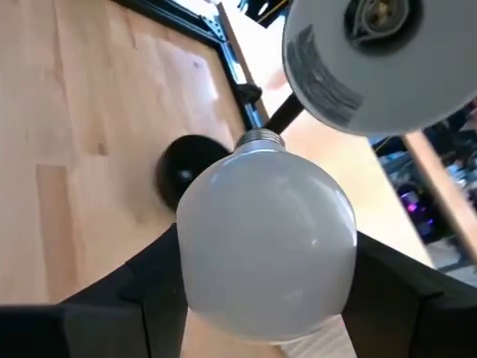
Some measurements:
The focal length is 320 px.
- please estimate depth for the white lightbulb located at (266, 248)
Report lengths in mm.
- about 79 millimetres
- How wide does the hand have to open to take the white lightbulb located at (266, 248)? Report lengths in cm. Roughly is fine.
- about 5 centimetres
